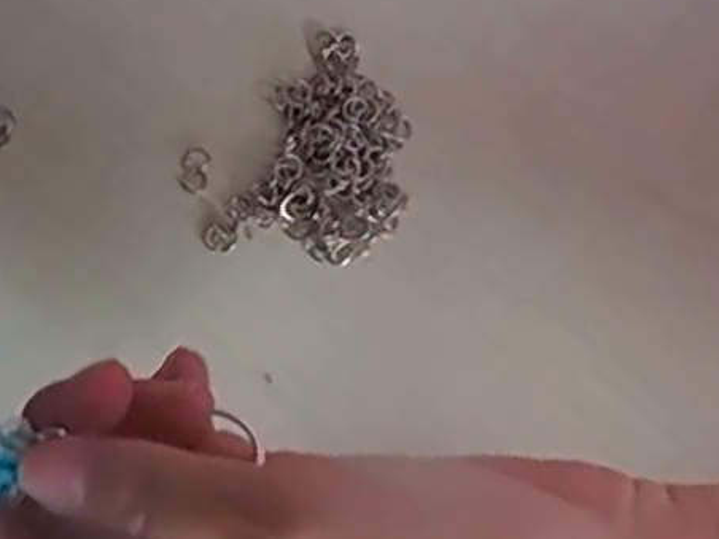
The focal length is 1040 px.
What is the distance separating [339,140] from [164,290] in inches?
2.52

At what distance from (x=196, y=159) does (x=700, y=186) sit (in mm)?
141

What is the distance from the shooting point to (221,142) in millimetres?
283

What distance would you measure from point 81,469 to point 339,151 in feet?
0.392

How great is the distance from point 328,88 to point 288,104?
1.2 cm

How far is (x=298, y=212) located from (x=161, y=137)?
4.4 cm

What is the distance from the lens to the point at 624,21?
30.6 centimetres

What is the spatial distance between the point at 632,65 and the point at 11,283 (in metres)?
0.184

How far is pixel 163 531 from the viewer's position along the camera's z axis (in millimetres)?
181

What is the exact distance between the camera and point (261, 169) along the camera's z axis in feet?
0.920

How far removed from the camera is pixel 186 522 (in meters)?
0.178

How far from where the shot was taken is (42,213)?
0.273 meters

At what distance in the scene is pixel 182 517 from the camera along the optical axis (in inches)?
7.05

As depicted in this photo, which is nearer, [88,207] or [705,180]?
[88,207]

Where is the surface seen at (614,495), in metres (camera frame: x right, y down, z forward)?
(0.045, 0.040, 0.197)

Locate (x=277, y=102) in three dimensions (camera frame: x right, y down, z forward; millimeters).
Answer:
(-23, -46, 283)

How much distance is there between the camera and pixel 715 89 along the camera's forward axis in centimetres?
30.4

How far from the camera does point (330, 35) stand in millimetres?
285

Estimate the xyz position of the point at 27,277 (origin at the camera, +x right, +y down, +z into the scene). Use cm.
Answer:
(-8.9, 0.2, 27.0)
